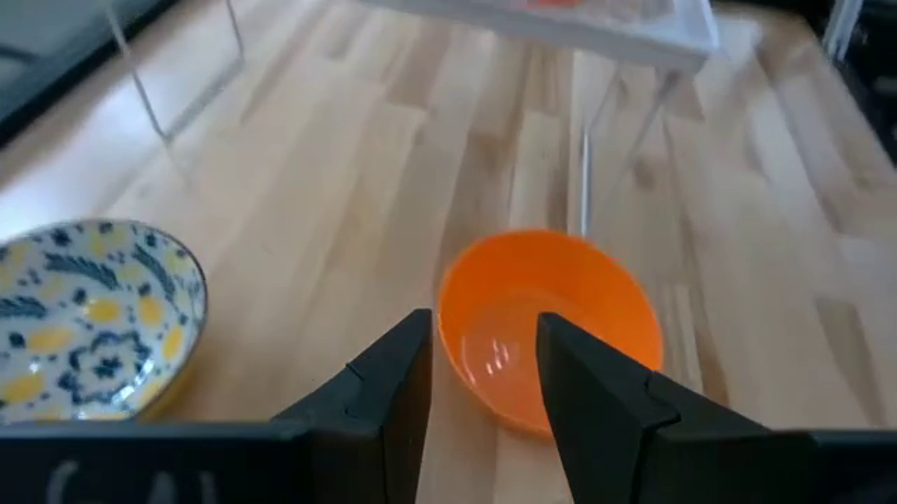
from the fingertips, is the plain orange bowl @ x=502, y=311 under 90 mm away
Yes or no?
no

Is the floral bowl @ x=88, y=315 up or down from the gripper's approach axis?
down

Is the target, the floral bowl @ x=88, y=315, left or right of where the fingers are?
left

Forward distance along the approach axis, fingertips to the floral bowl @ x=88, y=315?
11.8 cm

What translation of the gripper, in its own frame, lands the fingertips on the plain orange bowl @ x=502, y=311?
2.1 cm right, then 7.5 cm down, then 16.2 cm forward

